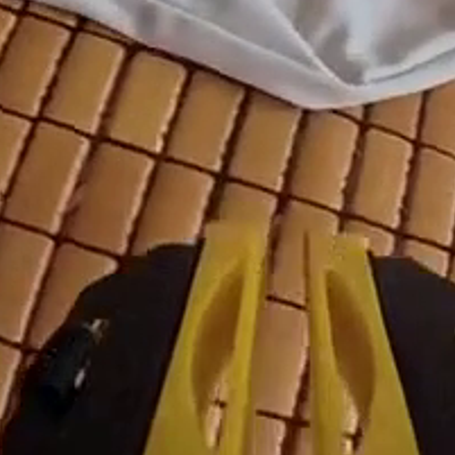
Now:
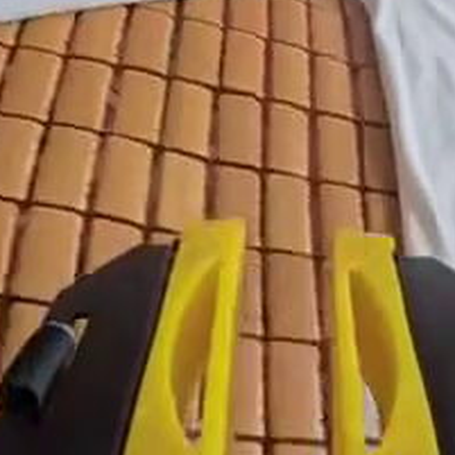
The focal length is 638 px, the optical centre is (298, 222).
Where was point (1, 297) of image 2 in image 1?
out of view
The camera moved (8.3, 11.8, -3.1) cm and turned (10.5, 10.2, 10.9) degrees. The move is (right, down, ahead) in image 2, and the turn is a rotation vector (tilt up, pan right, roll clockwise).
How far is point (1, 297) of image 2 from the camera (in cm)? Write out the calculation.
Same point in image 1: out of view, so can't triangulate
Depth ≈ 21.4 cm
